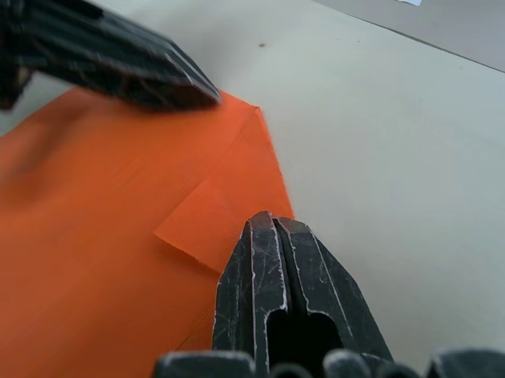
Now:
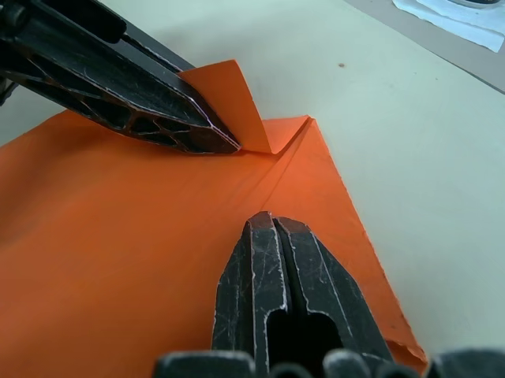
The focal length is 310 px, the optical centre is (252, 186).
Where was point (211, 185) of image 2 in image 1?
[133, 184]
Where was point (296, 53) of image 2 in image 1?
[218, 40]
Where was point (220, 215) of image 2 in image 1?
[143, 212]
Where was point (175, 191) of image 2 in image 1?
[97, 197]
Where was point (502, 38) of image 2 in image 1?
out of view
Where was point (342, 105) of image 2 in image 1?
[266, 83]
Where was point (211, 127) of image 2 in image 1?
moved
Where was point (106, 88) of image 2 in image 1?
moved
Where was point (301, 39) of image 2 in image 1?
[223, 25]
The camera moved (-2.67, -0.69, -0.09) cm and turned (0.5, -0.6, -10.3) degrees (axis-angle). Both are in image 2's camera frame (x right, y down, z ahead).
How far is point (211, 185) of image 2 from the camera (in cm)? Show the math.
In image 1: (133, 184)
Lens distortion: small
Without the rotation = (133, 184) rotated by (-0.5, 0.6, 10.3) degrees = (139, 166)
Parallax in x = 139 - 211 = -72 px
Pixels from centre = 139 - 252 = -113 px
Depth = (focal length * move right - pixels from centre * move ahead) / parallax = (310 * (-2.67) - (-113) * (-0.09)) / (-72) = (-827.7 - 10.17) / (-72) = -837.87 / (-72) = 11.6 cm
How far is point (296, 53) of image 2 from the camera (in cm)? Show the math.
In image 1: (218, 40)
Lens distortion: small
Without the rotation = (218, 40) rotated by (-0.5, 0.6, 10.3) degrees = (248, 40)
Parallax in x = 248 - 296 = -48 px
Pixels from centre = 248 - 252 = -4 px
Depth = (focal length * move right - pixels from centre * move ahead) / parallax = (310 * (-2.67) - (-4) * (-0.09)) / (-48) = (-827.7 - 0.36) / (-48) = -828.06 / (-48) = 17.3 cm
